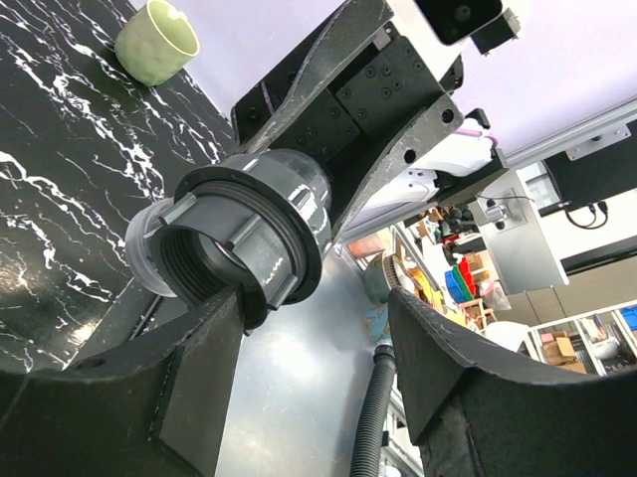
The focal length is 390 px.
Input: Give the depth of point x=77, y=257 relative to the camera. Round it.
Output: 39 centimetres.
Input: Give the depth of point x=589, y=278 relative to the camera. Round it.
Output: 418 centimetres.
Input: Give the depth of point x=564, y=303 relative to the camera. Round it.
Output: 407 centimetres.
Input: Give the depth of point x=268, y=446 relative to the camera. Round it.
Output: 50 centimetres.
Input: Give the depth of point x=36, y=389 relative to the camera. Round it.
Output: 4 centimetres.
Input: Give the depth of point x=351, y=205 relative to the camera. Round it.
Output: 19 centimetres.
